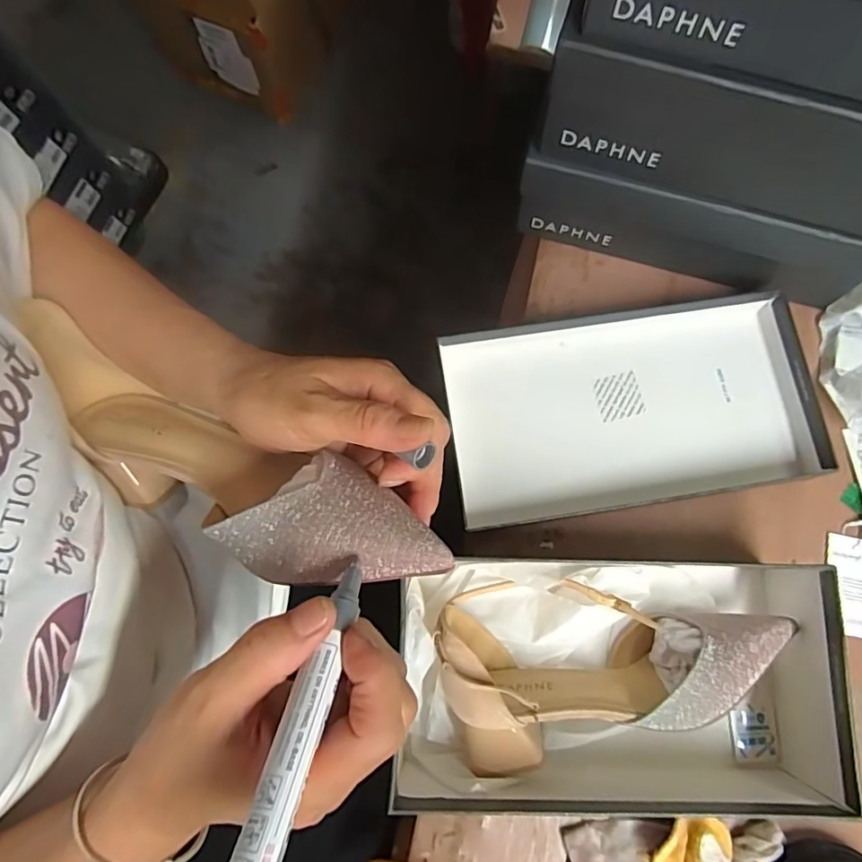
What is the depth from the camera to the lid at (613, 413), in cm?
47.7
